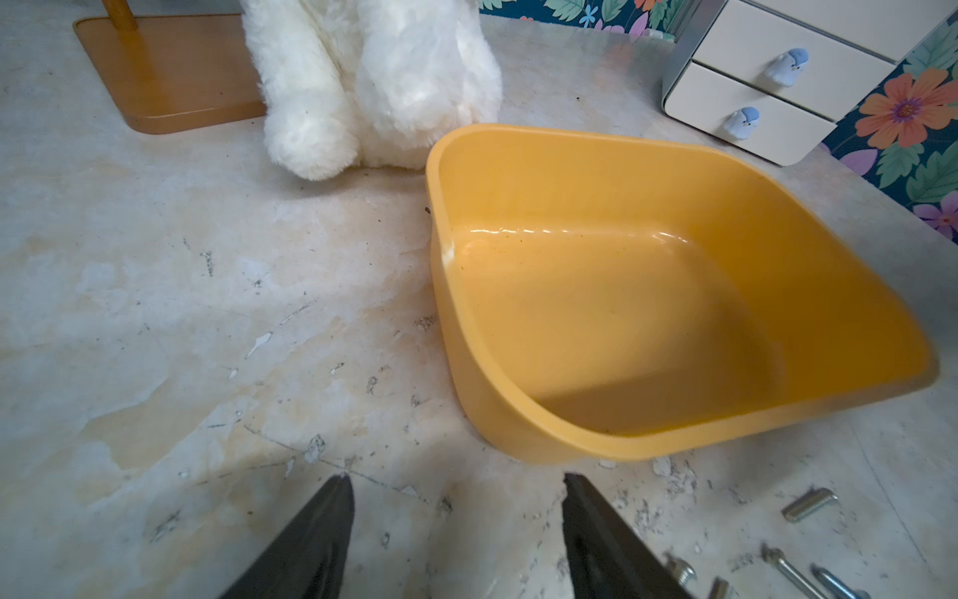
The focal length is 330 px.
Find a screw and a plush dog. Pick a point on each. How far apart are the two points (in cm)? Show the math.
Screw: pixel (773, 556), depth ≈ 15.2 cm
Plush dog: pixel (377, 73), depth ≈ 13.6 cm
Gap in the image plane ≈ 26.3 cm
Depth gap = 15.2 - 13.6 = 1.6 cm
Total distance = √(gap in the image plane² + depth gap²) = √(26.3² + 1.6²) = 26.3 cm
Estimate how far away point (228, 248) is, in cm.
18.1
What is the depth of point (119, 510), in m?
0.116
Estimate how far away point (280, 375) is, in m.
0.152
